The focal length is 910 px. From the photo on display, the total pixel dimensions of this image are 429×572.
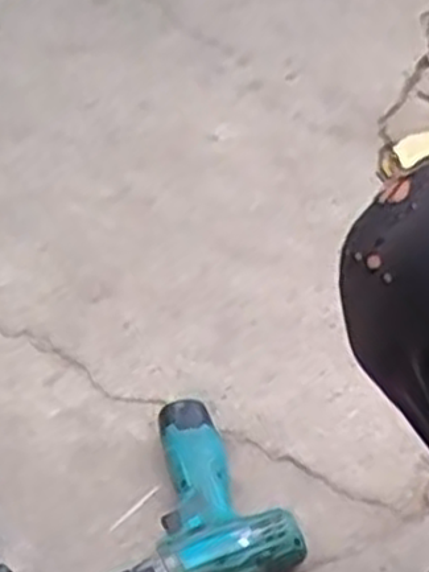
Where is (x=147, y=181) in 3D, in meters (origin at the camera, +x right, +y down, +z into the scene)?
(-0.086, -0.131, 1.165)

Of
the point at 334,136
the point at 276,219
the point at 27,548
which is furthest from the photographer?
the point at 334,136

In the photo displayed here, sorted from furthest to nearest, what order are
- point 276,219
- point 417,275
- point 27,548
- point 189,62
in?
point 189,62
point 276,219
point 27,548
point 417,275

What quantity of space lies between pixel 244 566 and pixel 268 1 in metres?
1.036

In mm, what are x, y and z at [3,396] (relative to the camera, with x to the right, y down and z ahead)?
(-213, 111, 902)

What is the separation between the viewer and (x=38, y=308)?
3.268ft

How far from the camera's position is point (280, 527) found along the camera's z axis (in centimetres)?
72.4

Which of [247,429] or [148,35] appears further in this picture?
[148,35]

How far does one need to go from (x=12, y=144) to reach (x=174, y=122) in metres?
0.221

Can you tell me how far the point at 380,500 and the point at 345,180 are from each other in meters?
0.448

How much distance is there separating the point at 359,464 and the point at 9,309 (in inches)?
16.44

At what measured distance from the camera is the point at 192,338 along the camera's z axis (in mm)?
948

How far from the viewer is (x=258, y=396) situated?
882mm

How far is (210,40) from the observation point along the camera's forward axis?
1.389 metres

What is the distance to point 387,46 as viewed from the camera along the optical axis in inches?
53.26

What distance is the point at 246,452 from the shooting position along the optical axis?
832mm

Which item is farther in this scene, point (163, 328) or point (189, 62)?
point (189, 62)

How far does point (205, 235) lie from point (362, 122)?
0.291m

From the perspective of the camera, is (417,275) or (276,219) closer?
(417,275)

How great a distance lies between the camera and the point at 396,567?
2.446 ft

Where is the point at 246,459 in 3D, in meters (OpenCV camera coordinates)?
(0.029, 0.157, 0.825)

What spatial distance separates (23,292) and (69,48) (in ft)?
1.700

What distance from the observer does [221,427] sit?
33.49 inches
